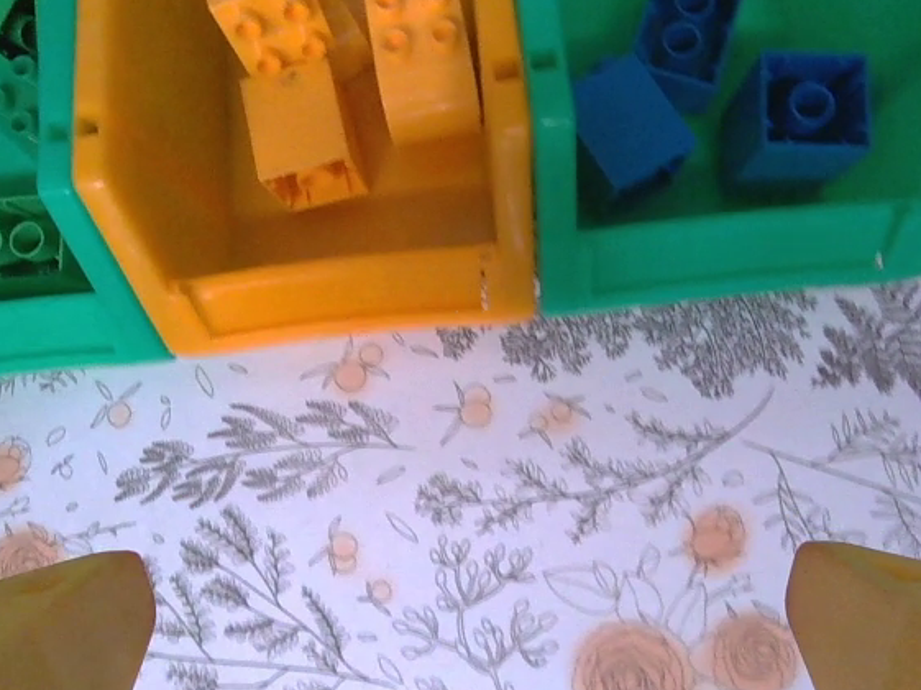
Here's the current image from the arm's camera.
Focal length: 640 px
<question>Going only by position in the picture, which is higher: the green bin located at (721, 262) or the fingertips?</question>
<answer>In the picture, the green bin located at (721, 262) appears higher than the fingertips.</answer>
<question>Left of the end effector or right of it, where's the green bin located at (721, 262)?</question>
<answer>The green bin located at (721, 262)? right.</answer>
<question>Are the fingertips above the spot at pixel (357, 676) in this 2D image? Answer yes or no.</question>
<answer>Yes.</answer>
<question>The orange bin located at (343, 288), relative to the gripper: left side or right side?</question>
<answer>Left, that's it.</answer>
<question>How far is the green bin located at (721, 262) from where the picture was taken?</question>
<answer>It's 19.4 cm away.</answer>
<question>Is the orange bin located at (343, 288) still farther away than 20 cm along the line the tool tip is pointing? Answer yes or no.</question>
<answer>No</answer>
